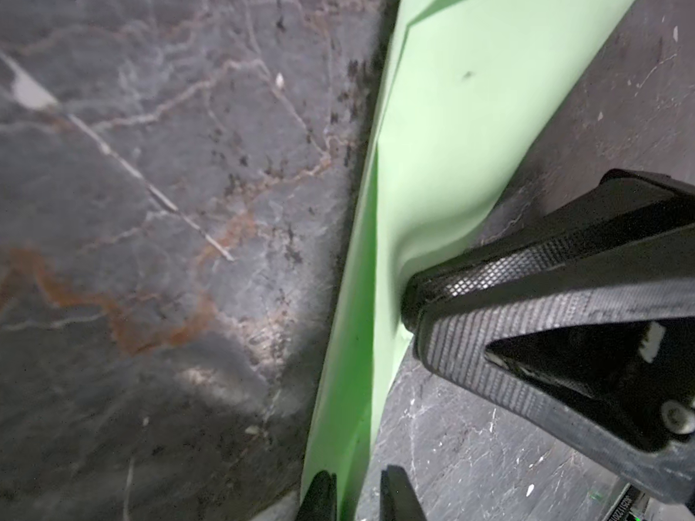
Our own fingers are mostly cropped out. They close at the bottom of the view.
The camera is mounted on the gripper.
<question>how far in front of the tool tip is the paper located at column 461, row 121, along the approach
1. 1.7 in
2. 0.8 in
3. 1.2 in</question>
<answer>1. 1.7 in</answer>
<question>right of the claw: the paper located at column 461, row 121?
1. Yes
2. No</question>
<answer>1. Yes</answer>
